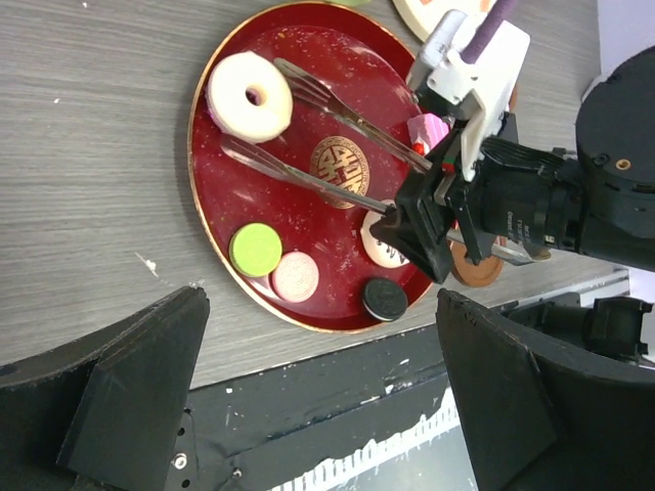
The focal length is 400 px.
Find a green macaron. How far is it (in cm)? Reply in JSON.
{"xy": [256, 246], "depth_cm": 33.0}
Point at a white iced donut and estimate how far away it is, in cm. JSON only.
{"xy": [249, 92], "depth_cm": 31.9}
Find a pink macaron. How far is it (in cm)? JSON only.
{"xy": [294, 278], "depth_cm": 35.1}
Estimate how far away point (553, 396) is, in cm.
7.4
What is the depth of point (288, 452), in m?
0.352
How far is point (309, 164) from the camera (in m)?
0.371
